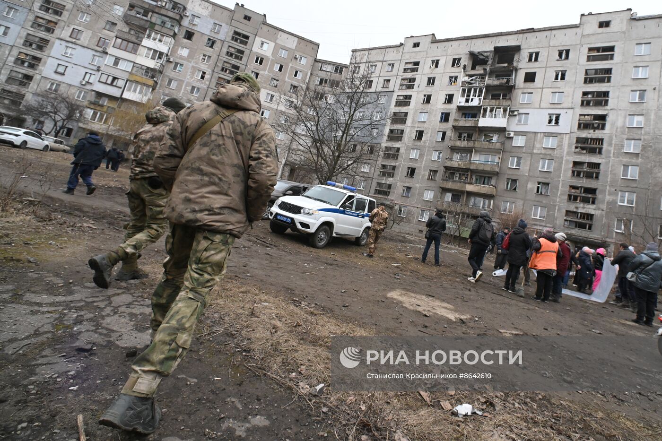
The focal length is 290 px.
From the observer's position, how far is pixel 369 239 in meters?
11.3

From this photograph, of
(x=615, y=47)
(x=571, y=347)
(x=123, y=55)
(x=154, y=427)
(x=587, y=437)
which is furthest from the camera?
(x=123, y=55)

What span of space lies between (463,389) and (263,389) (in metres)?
1.70

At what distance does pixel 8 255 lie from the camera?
3424 mm

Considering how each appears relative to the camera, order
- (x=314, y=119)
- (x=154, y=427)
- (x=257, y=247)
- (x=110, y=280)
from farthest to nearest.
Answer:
(x=314, y=119)
(x=257, y=247)
(x=110, y=280)
(x=154, y=427)

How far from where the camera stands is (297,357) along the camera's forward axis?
8.22ft

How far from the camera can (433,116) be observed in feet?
133

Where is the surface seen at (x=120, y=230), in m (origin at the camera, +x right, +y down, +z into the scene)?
(-4.22, 0.20, 5.89)

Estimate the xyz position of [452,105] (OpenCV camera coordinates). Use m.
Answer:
(16.41, -15.48, 39.62)

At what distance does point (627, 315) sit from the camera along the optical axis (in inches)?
336

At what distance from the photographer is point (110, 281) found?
10.2 ft

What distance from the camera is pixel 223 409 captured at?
1817 mm

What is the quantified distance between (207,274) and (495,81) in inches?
1774

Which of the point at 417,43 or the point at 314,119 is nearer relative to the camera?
the point at 314,119

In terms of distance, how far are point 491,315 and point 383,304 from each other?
2.18 m

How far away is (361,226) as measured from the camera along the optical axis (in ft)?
35.9

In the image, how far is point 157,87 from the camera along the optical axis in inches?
1663

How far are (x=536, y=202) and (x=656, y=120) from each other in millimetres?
13442

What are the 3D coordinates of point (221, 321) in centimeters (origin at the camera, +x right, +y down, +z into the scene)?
(-108, 100, 291)

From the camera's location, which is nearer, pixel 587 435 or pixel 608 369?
pixel 587 435

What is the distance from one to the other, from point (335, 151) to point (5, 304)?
61.0 ft

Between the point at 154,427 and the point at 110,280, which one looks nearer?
the point at 154,427

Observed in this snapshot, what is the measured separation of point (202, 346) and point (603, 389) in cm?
402
